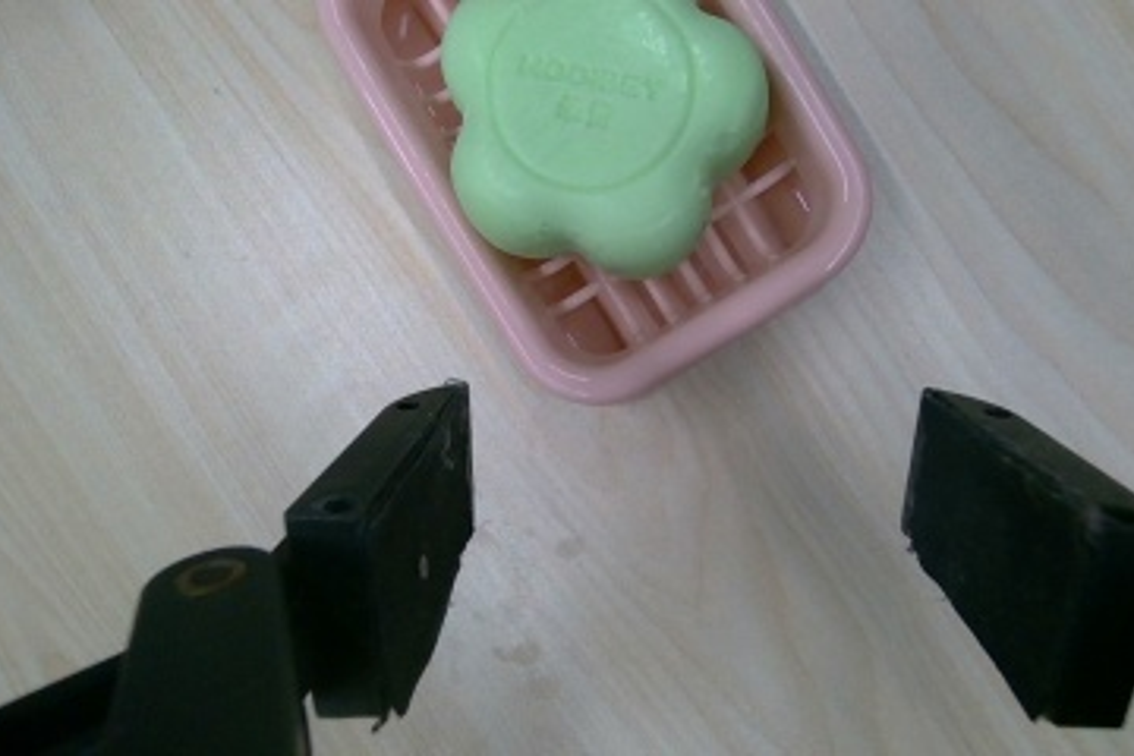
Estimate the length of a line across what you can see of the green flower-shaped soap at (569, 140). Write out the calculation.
True size ≈ 5.8 cm
Endpoints: (458, 140), (760, 140)
Size in the image = 760 - 458 = 302 px
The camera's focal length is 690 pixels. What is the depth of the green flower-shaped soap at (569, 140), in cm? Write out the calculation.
Depth = focal length · true size / size in the image = 690 · 5.8 / 302 = 13.3 cm
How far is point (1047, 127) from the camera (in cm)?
16.7
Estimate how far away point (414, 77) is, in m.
0.157
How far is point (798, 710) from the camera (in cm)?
17.8
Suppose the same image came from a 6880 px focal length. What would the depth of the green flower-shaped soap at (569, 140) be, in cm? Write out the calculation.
Depth = focal length · true size / size in the image = 6880 · 5.8 / 302 = 132.1 cm
